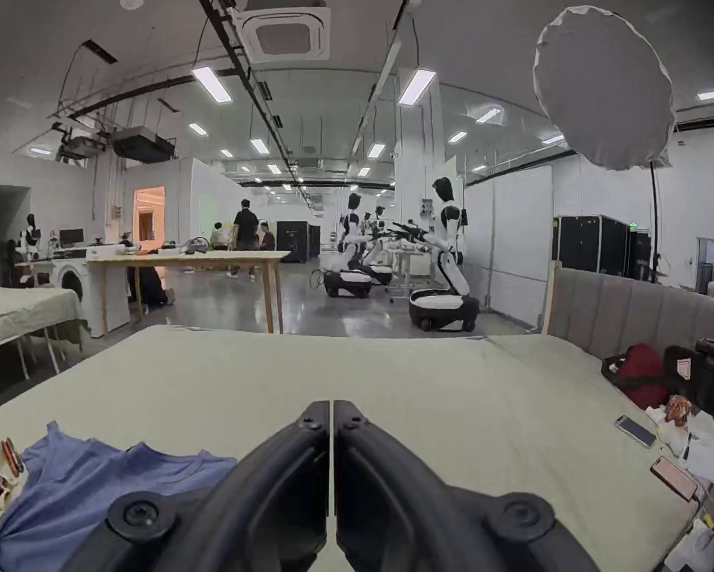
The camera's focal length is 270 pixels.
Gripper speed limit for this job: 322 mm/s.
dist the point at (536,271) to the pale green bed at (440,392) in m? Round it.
2.6m
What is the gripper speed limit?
322 mm/s
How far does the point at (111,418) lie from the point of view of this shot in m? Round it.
0.4m
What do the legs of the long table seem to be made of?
The table's legs seem to be made of wood.
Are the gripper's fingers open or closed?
Closed, tips together
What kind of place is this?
A large indoor robotics workspace
